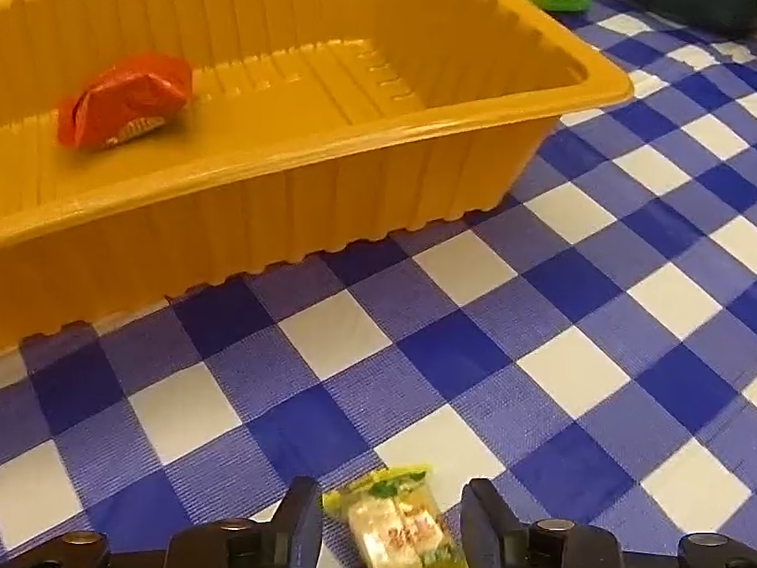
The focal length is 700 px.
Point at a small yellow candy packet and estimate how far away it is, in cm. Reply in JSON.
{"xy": [409, 551], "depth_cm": 16.6}
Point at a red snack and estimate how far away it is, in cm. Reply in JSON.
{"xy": [141, 90], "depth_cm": 27.3}
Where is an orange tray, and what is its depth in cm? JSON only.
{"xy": [378, 86], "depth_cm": 32.1}
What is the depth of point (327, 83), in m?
0.322
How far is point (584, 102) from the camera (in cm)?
20.1
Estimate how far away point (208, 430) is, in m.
0.199
